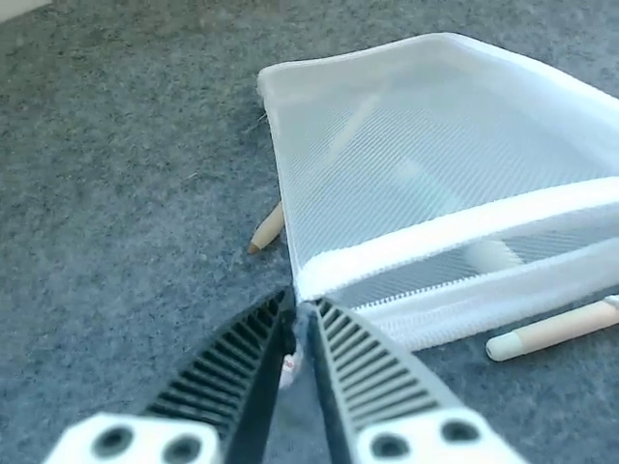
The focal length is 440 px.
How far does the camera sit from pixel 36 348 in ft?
0.76

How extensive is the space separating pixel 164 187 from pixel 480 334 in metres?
0.20

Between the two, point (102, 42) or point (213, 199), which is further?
point (102, 42)

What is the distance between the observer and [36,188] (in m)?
0.28

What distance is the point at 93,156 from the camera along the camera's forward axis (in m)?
0.29

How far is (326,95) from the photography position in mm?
268

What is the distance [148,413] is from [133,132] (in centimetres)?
25.1

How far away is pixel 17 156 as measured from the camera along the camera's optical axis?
0.955 feet

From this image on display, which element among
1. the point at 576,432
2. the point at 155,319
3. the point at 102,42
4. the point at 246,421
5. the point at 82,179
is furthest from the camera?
the point at 102,42

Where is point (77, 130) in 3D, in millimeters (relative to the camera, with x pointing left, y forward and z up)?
(155, 297, 67)

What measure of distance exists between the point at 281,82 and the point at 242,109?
34 millimetres

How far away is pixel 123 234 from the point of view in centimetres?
26.0

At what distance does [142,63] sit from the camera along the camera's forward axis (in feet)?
1.05

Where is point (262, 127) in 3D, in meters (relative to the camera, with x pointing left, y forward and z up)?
(0.029, 0.288, 0.067)

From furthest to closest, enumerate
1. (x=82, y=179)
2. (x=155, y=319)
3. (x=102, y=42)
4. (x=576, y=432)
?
(x=102, y=42) → (x=82, y=179) → (x=155, y=319) → (x=576, y=432)

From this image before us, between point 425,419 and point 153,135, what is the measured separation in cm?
26.4

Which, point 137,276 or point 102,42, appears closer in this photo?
point 137,276

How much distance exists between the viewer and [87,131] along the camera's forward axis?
29.6 cm

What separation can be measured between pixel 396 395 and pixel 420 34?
0.29 m

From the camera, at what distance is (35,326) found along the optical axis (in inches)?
9.35

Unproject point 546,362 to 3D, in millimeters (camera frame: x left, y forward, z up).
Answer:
(-117, 214, -65)

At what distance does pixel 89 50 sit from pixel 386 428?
0.35 meters

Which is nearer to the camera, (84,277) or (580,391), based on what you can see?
(580,391)
